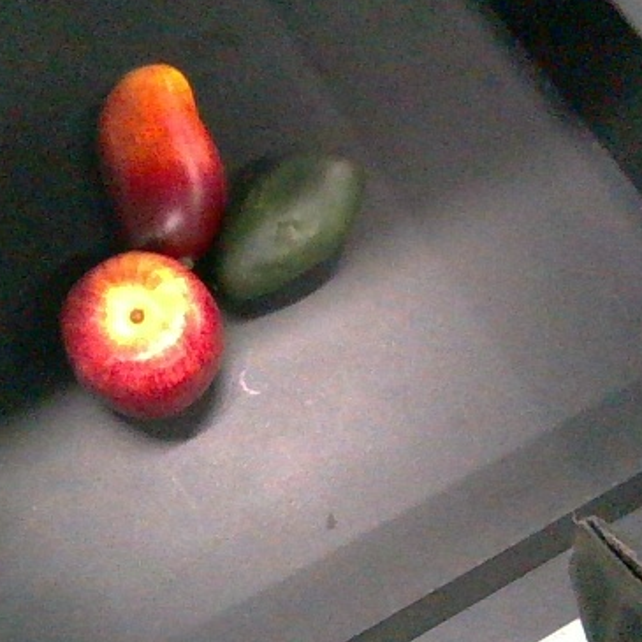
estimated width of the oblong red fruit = 60 millimetres
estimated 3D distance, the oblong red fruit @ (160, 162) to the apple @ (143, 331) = 97 millimetres
